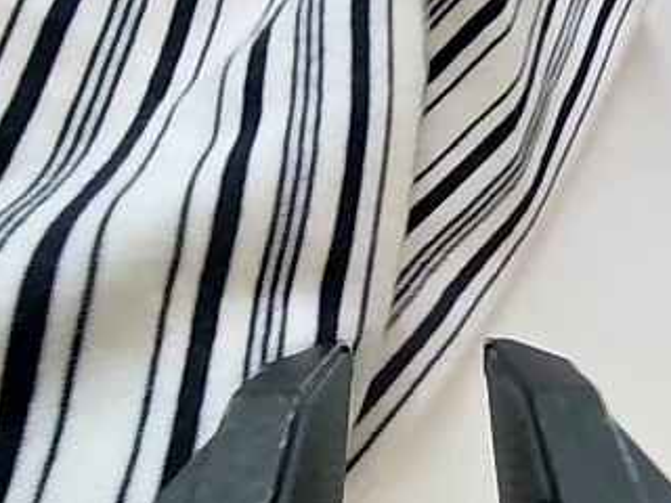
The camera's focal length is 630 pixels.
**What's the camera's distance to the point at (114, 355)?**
10.0 cm, roughly.

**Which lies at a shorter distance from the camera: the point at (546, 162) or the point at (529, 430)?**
The point at (529, 430) is in front.

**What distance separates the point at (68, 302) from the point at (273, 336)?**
Looks like 3.0 cm.

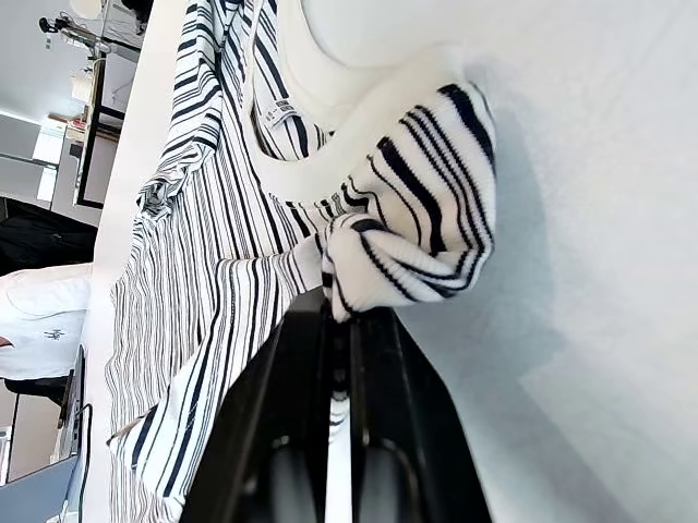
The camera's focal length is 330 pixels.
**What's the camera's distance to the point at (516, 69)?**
8.4 cm, roughly.

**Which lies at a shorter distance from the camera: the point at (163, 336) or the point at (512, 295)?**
The point at (512, 295) is in front.

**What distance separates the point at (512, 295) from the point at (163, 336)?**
Looks like 27.8 cm.

